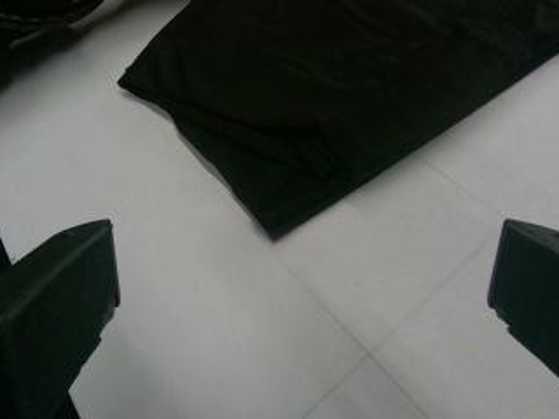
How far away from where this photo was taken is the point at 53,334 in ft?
0.211

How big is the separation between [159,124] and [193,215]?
7.4cm

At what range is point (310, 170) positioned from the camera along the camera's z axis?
200 mm

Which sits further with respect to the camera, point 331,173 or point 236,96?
point 236,96

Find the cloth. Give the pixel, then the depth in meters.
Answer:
[282, 217], 0.189 meters

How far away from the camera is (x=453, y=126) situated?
0.213 m

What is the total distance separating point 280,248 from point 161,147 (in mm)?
100

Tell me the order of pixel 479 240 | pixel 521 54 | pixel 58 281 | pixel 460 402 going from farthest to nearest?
1. pixel 521 54
2. pixel 479 240
3. pixel 460 402
4. pixel 58 281

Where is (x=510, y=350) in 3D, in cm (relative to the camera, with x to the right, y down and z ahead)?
(9.2, 5.6, 15.3)

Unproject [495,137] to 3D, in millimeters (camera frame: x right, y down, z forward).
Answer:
(116, -39, 207)

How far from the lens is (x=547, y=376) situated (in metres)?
0.148

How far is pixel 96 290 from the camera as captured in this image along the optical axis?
0.261 feet

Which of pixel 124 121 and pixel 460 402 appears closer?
pixel 460 402

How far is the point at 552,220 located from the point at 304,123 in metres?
0.127

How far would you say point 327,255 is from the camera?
0.181 meters

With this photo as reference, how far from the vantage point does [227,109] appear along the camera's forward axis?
0.221 metres

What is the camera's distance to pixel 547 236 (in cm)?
8.3
